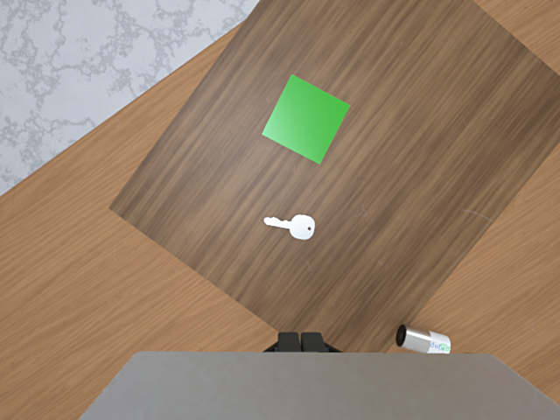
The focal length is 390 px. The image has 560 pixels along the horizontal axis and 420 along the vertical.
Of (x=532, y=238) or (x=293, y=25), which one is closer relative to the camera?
(x=293, y=25)

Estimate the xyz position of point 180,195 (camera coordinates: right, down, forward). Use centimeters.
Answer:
(-10.5, -1.5, 41.6)

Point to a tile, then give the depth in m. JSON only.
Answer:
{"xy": [305, 119], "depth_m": 0.406}

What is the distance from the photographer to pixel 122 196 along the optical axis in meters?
0.41

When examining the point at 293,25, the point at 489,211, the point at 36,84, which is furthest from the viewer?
the point at 36,84

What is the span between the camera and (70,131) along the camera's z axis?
115.9 centimetres

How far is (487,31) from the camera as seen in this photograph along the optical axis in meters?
0.40

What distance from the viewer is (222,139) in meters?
0.41

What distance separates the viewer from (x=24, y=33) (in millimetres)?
1125

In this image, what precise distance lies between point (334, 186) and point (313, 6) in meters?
0.18

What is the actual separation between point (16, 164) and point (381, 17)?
1.17 metres

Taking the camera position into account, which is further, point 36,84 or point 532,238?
point 36,84

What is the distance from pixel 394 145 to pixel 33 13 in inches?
46.80

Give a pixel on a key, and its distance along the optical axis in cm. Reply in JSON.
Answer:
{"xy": [295, 226], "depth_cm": 41.9}

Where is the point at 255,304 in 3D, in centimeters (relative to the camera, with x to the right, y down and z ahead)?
(-2.7, 10.4, 43.1)

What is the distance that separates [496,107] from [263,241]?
28.3 cm

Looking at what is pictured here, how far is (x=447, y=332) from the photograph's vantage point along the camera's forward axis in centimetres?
44.1

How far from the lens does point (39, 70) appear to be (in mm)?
1137

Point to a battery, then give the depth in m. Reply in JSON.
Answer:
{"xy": [421, 340], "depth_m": 0.414}

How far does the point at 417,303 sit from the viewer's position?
0.43 meters
